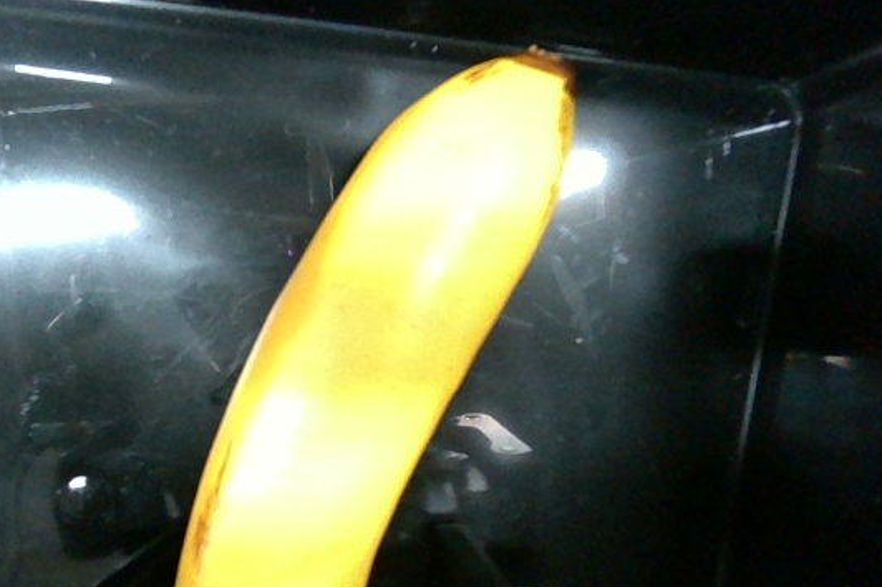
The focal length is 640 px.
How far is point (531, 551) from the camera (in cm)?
14.8
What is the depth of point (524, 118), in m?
0.106
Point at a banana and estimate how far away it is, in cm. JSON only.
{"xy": [402, 284], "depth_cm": 10.3}
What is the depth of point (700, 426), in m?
0.146
